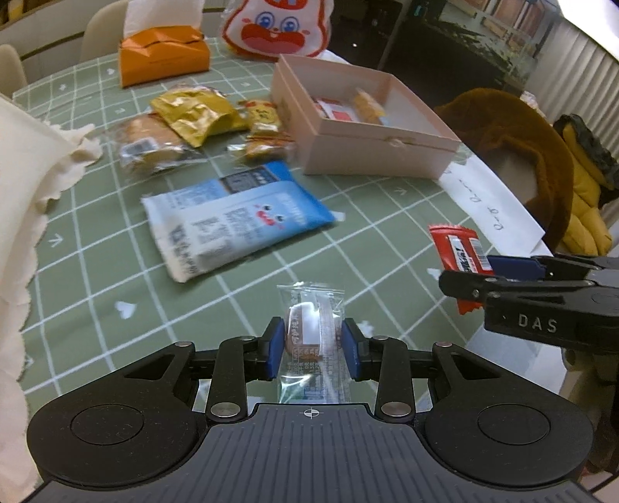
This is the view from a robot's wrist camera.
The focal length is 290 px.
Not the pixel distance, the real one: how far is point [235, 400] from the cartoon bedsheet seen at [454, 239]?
no cartoon bedsheet in this image
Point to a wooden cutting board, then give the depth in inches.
not found
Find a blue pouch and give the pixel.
[236, 219]
